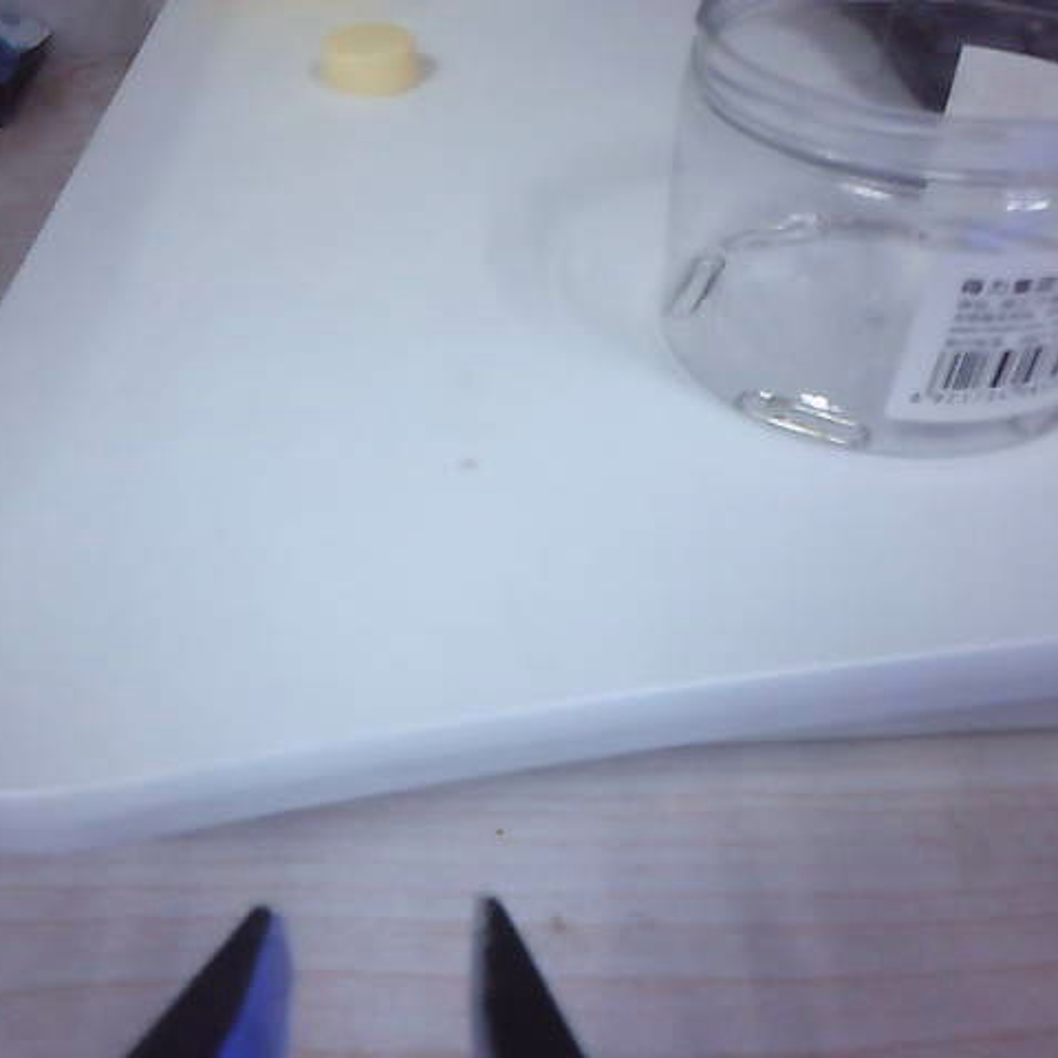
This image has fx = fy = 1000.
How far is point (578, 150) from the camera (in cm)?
30.0
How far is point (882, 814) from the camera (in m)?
0.207
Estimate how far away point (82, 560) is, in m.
0.193
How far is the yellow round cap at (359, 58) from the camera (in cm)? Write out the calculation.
True size ≈ 3.2 cm
Endpoints: (322, 58), (417, 58)
Apparent size = 417 - 322 = 95 px
Distance = focal length * true size / apparent size = 1000 * 3.2 / 95 = 33.7 cm
